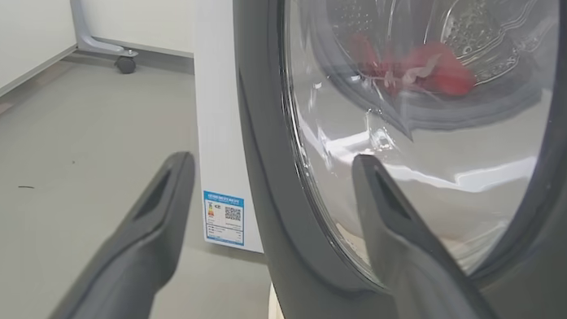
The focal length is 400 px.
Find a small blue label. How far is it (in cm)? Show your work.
Location: (224, 207)
Opposite edges: (203, 217), (244, 219)
Apparent size = sqrt((244 - 203)^2 + (219 - 217)^2) = 41 px
Actual size: about 6.5 cm
Depth = focal length * actual size / apparent size = 400 * 6.5 / 41 = 63.4 cm
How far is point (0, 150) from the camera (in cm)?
83.8
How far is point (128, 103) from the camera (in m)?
1.03
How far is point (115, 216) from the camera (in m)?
0.70
